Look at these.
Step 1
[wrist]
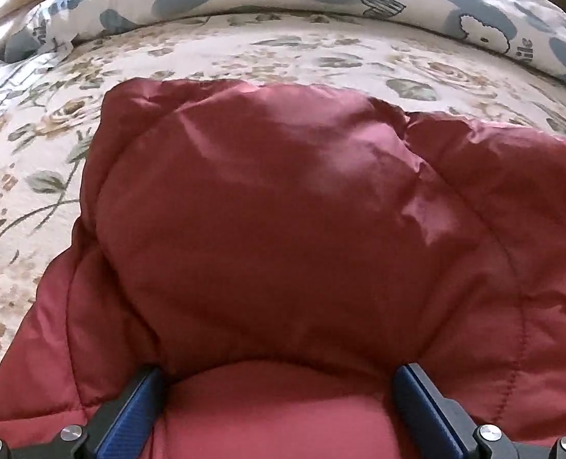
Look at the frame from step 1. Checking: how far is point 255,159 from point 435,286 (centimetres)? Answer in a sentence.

A string stretched from point 255,159 to point 435,286 would measure 8.1 cm.

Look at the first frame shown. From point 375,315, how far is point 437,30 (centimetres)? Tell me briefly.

Going straight from point 375,315 to point 437,30 covers 90.0 cm.

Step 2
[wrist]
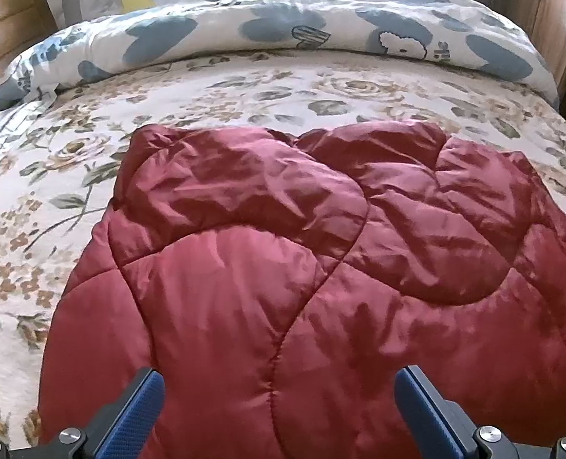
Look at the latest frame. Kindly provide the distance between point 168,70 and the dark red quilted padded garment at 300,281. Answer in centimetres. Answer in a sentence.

The distance from point 168,70 to the dark red quilted padded garment at 300,281 is 91.5 cm.

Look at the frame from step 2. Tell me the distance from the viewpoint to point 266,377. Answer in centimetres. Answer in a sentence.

The estimated depth of point 266,377 from the camera is 16.4 cm.

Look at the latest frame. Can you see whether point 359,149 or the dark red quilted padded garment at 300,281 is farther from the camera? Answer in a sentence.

Looking at point 359,149 and the dark red quilted padded garment at 300,281, the one further back is point 359,149.

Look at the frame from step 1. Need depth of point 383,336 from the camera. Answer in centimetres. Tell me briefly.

The distance from the camera to point 383,336 is 11.1 cm.

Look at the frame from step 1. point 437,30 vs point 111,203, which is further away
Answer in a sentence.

Between point 437,30 and point 111,203, the one lying at greater depth is point 437,30.

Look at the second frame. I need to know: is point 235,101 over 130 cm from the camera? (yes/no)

No.

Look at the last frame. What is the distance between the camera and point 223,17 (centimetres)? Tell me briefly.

Point 223,17 appears at a camera distance of 85.2 cm.

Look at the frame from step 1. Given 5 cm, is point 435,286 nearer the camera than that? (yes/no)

No.

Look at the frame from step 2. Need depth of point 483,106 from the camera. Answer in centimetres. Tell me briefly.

The scene depth at point 483,106 is 72.8 cm.

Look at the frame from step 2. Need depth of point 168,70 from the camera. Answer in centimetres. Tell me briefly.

The distance from the camera to point 168,70 is 86.5 cm.

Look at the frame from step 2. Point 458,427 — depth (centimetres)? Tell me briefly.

In camera coordinates, point 458,427 has a depth of 7.1 cm.

